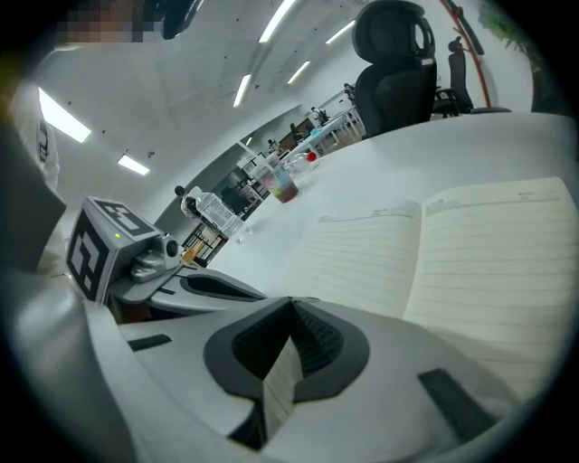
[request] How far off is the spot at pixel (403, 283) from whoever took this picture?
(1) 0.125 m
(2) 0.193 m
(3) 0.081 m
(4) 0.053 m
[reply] (3) 0.081 m
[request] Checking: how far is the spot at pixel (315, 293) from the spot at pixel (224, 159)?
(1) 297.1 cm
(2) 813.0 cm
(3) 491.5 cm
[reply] (3) 491.5 cm
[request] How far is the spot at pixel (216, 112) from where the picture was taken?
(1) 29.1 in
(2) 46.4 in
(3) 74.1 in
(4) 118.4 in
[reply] (4) 118.4 in
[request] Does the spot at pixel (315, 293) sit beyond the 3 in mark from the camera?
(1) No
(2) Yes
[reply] (2) Yes
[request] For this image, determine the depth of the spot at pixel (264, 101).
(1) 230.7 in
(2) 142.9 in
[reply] (2) 142.9 in
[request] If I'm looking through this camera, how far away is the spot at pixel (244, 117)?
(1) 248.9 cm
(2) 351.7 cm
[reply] (2) 351.7 cm
